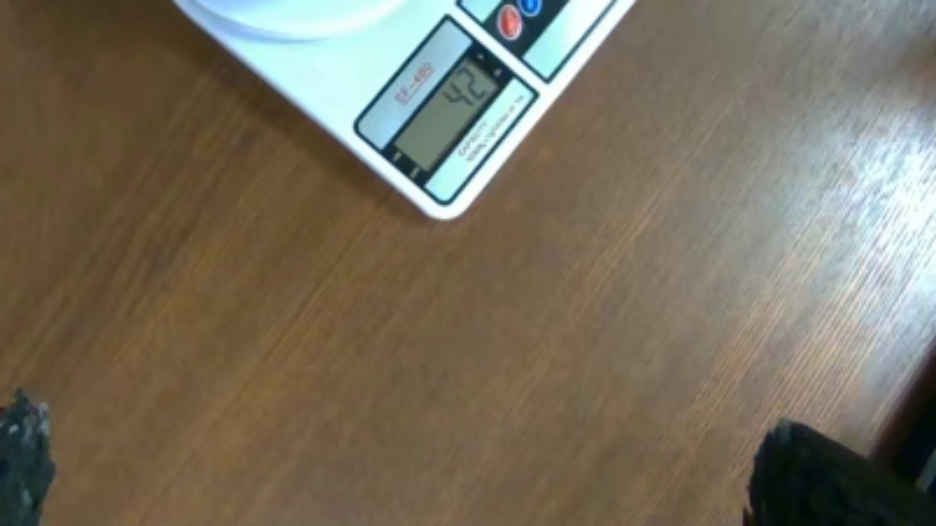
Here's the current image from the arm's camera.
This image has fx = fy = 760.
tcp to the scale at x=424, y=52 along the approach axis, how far 260 millimeters.
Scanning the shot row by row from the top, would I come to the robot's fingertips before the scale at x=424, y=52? No.
